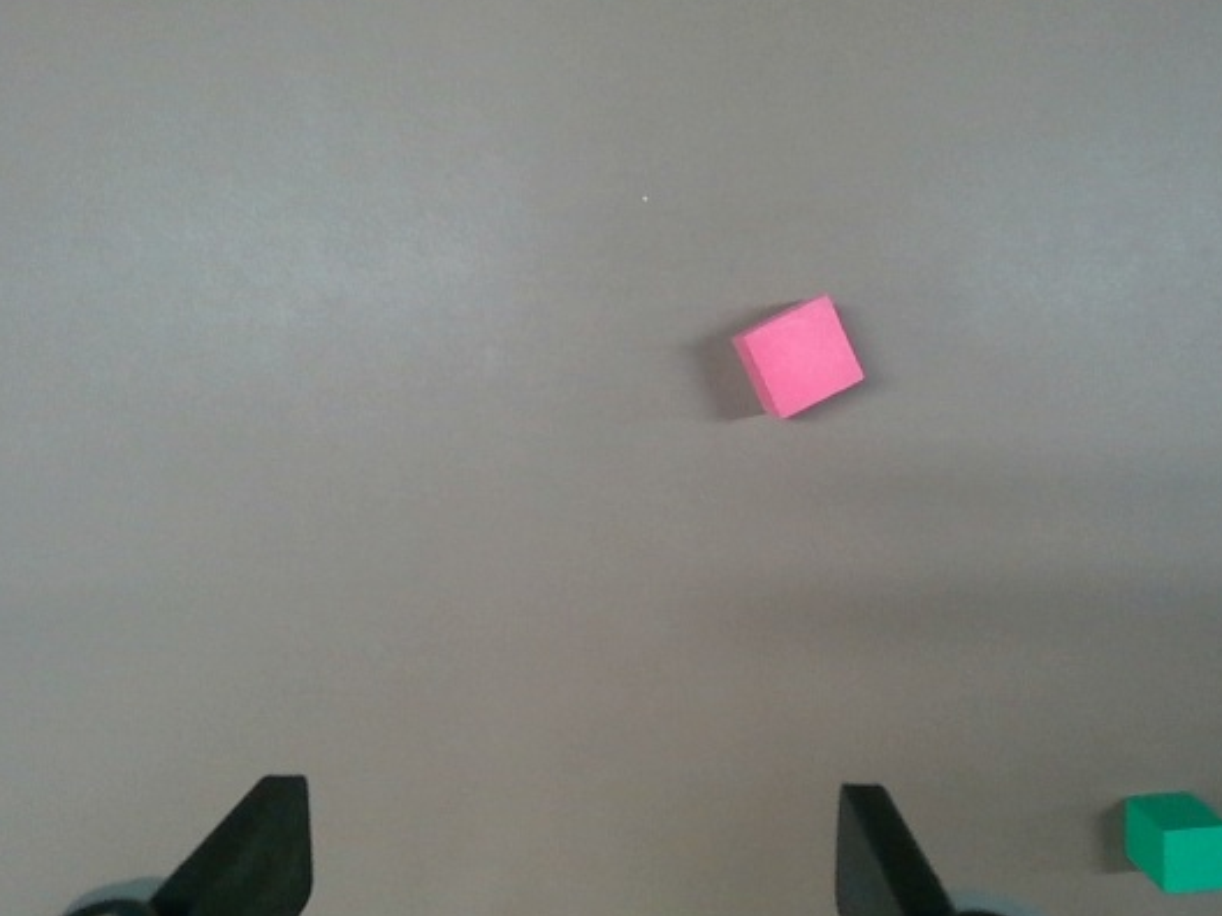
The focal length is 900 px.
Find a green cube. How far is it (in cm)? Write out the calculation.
Location: (1176, 842)
Endpoints: (1179, 791), (1179, 891)
Span in the image = 891 - 791 = 100 px
Physical span ≈ 7.2 cm
Depth = focal length · physical span / span in the image = 900 · 7.2 / 100 = 64.8 cm
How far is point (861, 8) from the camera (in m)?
0.59
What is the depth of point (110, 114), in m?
0.59
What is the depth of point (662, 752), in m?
0.67
